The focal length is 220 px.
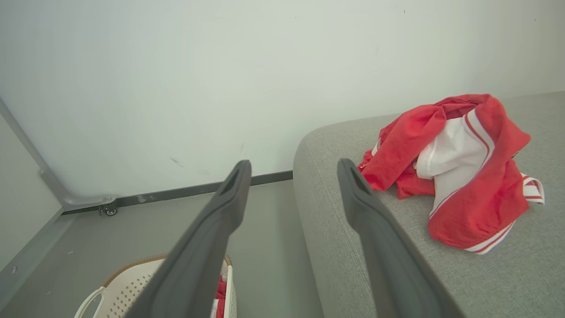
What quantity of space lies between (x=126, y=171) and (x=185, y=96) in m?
0.413

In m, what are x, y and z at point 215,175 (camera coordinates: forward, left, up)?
(0.929, 0.283, -0.006)

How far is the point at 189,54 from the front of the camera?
2.225 ft

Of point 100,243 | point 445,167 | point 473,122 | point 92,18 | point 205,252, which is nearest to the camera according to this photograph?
point 205,252

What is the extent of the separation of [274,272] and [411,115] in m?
0.549

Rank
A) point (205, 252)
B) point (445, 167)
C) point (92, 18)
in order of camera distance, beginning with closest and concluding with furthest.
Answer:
point (205, 252) → point (445, 167) → point (92, 18)

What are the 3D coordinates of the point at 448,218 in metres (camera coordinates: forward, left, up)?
(0.244, -0.188, -0.051)

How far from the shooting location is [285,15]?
2.103 feet

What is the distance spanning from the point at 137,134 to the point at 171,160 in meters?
0.148

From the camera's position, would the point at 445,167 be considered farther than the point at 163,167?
No

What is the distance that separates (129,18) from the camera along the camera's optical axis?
2.008 ft

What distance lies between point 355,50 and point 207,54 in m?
0.471

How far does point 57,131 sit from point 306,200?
3.049ft

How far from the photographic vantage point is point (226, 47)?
0.675 metres

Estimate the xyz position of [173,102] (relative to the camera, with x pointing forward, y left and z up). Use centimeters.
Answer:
(75.0, 37.5, 24.4)

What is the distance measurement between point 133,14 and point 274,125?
1.731ft

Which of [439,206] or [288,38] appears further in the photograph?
[288,38]

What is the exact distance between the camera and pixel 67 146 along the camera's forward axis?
0.792 m

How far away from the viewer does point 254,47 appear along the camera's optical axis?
2.238 feet

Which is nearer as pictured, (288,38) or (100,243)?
(288,38)

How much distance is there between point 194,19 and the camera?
0.628 m

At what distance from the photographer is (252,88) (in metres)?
0.750

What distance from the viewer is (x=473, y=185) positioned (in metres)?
0.226
